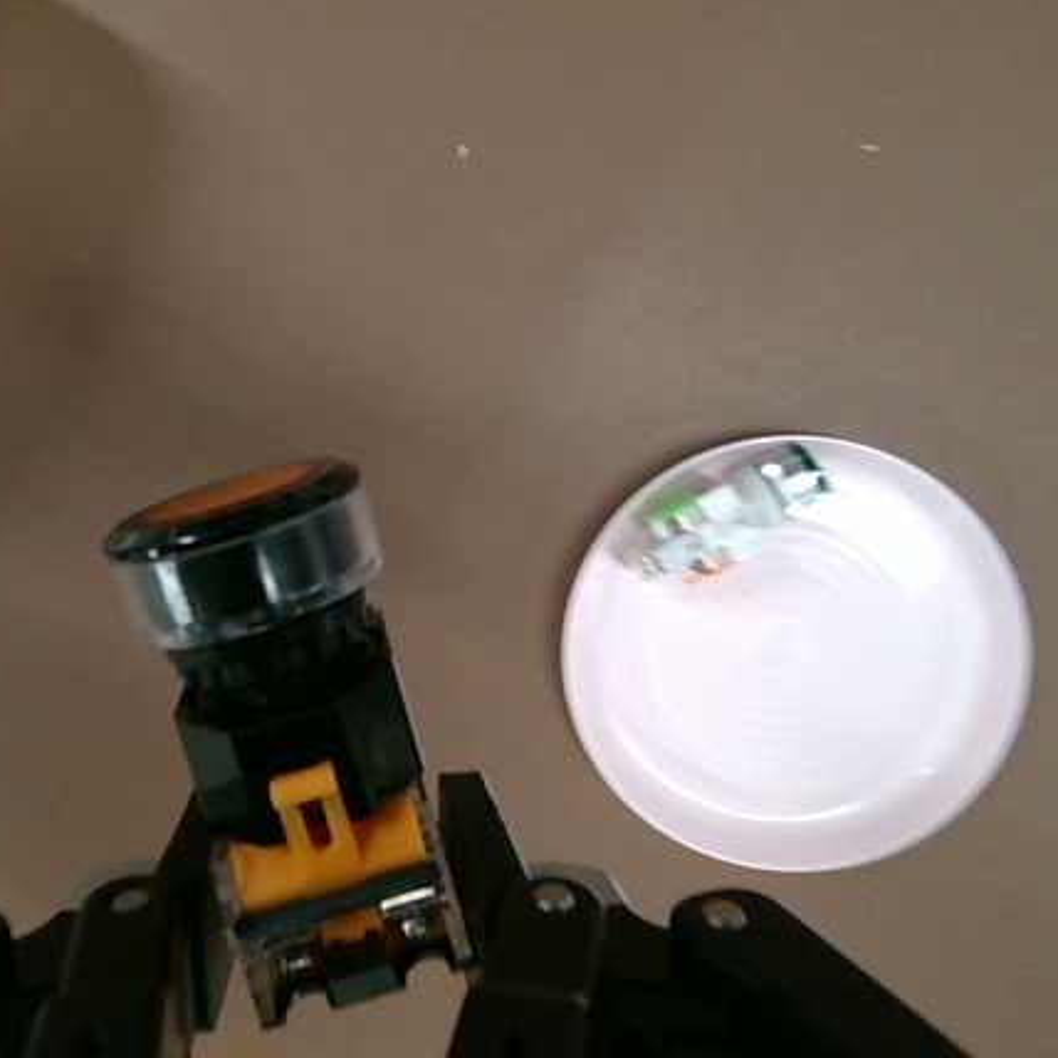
Prompt: Determine whether the pink plate located at [849, 715] is narrower than 4 in. True or false?
Response: false

Prompt: What's the camera depth reading for the pink plate located at [849, 715]? Use inches. Answer in a sentence.
Response: It's 16.0 in away.

Prompt: How far is the switch located at [265, 614] from where the picture was taken? Use inches. Tell me briefly.
Response: About 4.6 in from the camera.

